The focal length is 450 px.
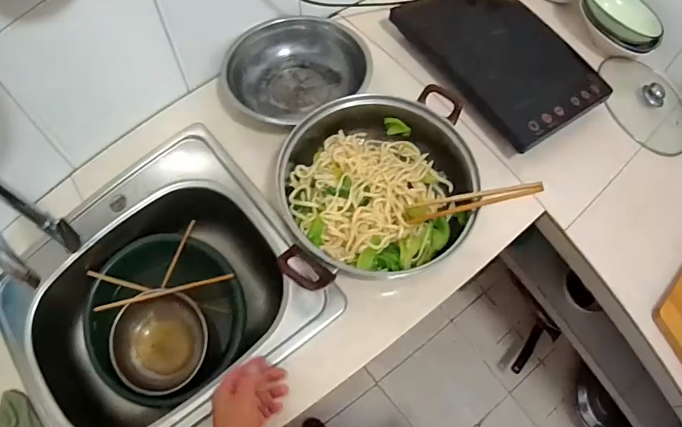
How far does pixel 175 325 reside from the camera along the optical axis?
67.6 centimetres

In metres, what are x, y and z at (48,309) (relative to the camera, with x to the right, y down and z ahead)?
(-0.468, 0.145, 0.592)

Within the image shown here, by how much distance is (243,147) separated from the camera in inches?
27.51

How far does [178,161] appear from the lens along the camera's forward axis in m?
0.684

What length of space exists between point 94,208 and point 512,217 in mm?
681

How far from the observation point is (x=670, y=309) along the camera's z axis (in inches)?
23.32

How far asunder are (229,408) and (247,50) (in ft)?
1.828

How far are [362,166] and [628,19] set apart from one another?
0.664 m

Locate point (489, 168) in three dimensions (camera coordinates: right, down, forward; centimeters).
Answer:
(24.9, -7.8, 72.2)

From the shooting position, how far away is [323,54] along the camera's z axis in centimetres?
71.6

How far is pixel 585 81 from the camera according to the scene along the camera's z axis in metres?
0.722

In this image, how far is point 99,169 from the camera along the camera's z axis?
0.680 metres

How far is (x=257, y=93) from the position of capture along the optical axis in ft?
2.449

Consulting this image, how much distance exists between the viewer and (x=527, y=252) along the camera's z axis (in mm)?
1040

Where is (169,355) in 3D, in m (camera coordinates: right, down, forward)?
(-0.275, 0.224, 0.652)
